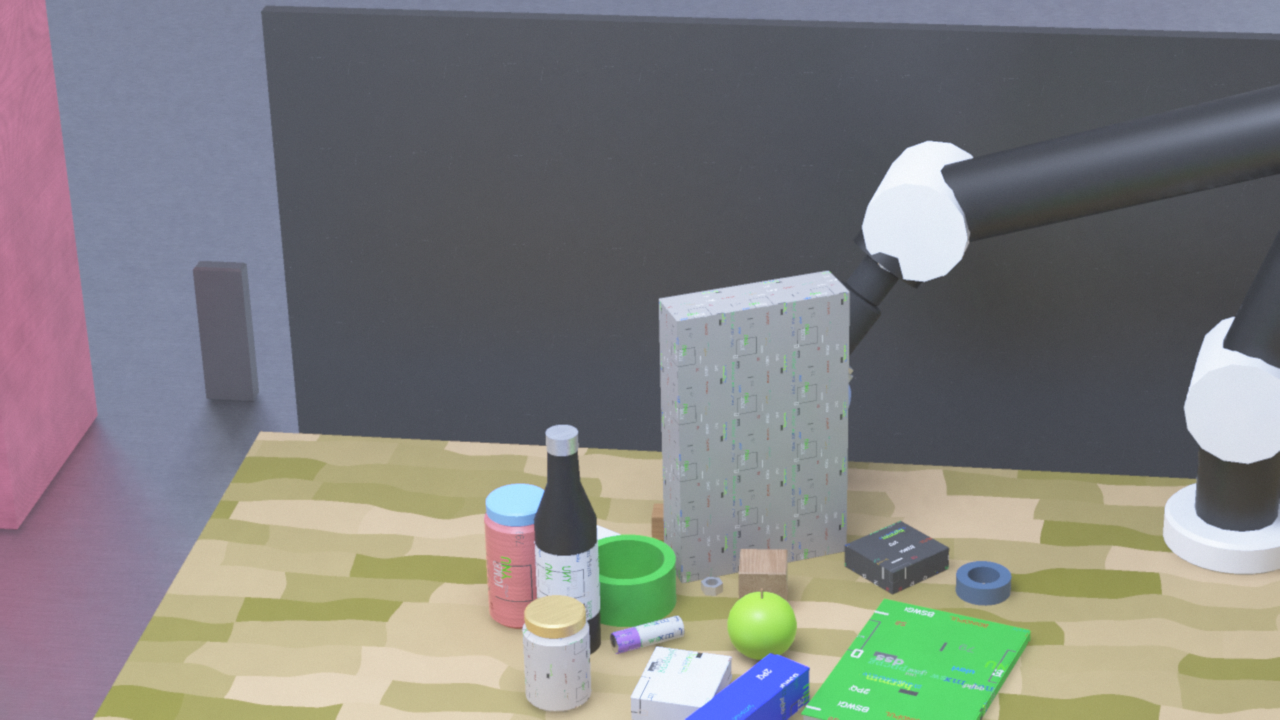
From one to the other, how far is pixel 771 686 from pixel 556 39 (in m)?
0.839

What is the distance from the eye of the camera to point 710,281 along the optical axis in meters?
3.075

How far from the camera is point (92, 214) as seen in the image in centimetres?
518.9

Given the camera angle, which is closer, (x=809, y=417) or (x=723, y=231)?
(x=809, y=417)

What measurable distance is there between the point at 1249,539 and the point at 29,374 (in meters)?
2.092

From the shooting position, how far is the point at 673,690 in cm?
250.7

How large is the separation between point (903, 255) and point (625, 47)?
415 millimetres

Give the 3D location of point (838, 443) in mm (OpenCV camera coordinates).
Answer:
(199, 84, 2715)

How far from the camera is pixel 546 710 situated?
252.3cm

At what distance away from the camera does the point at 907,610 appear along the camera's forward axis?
2.649 meters

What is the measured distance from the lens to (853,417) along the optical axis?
123.01 inches

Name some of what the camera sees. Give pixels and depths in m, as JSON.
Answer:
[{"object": "nut", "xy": [712, 586], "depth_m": 2.700}, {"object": "battery", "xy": [647, 634], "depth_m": 2.611}]

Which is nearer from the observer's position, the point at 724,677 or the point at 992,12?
the point at 724,677

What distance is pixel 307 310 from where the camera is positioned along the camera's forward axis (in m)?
3.169

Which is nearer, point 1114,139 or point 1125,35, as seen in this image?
point 1114,139

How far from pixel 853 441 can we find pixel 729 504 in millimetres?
465

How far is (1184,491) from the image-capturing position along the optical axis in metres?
2.800

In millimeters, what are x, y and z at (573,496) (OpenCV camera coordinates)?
(-62, 128, 2542)
